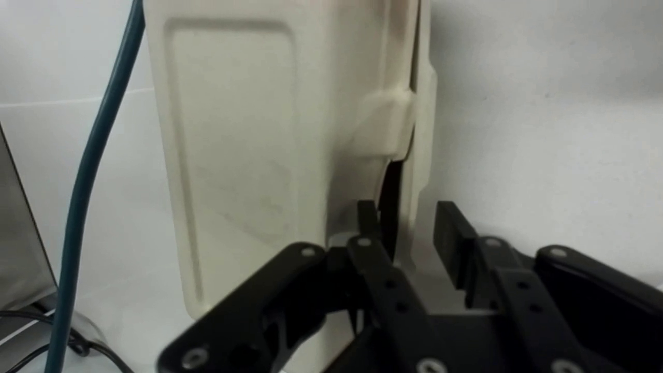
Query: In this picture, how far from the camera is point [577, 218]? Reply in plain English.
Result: Roughly 17.2 cm.
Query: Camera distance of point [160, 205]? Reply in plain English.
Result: Around 37.7 cm.
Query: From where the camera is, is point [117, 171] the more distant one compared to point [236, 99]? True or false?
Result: True
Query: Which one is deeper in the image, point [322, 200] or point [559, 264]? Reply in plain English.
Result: My answer is point [322, 200].
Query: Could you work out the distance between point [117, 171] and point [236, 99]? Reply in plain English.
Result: approx 31.1 cm
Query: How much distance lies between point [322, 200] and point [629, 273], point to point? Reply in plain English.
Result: They're about 13.9 cm apart.
